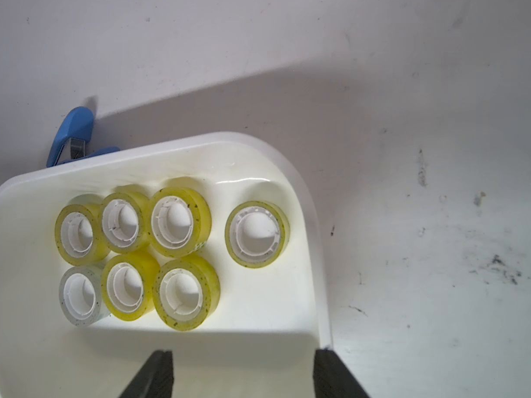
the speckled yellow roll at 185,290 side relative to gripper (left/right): left
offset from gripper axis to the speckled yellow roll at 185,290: 44 mm to the left; 77 mm down
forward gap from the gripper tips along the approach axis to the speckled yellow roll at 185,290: 115 mm
